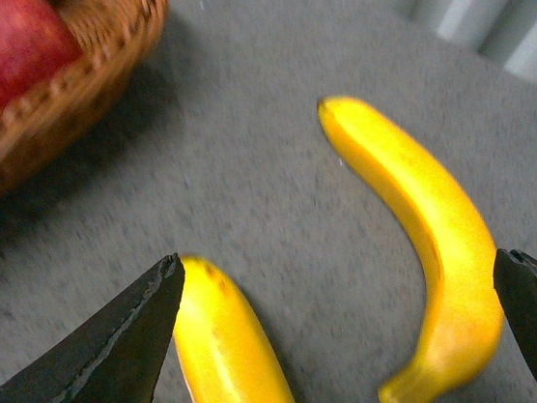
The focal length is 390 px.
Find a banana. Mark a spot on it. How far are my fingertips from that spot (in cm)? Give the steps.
Where the fingertips would meet: at (326, 262), depth ~ 10.0 cm
Banana: at (230, 364), depth ~ 15.0 cm
Ahead = object depth - fingertip depth = 15.0 - 10.0 = 5.0 cm
Right of the fingertips ~ -3.4 cm
Down from the fingertips ~ 5.2 cm
Straight-line distance = sqrt(ahead**2 + right**2 + down**2) = sqrt(5.0**2 + (-3.4)**2 + 5.2**2) = 8.0 cm
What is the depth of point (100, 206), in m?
0.223
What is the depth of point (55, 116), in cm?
17.9
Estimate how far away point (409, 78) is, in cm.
33.9
